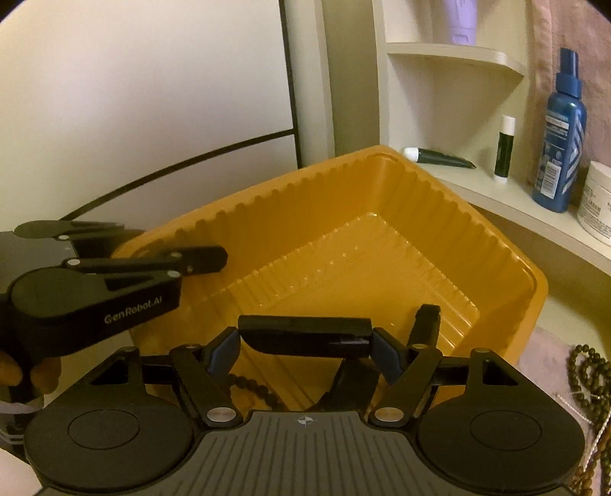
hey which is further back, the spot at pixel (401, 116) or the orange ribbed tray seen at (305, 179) the spot at pixel (401, 116)
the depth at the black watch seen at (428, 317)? 187 mm
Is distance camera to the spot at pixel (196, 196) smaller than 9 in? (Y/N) N
